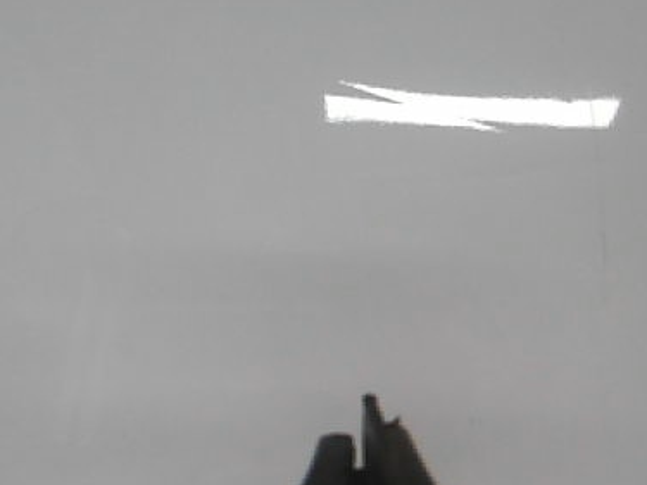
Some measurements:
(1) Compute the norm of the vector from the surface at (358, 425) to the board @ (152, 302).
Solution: 9.7 cm
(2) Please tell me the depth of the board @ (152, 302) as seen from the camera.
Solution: 34.9 cm
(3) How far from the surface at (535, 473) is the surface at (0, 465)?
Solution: 22.2 cm
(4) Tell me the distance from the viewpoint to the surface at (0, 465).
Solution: 36.2 cm
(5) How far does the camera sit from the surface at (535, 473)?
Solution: 33.7 cm
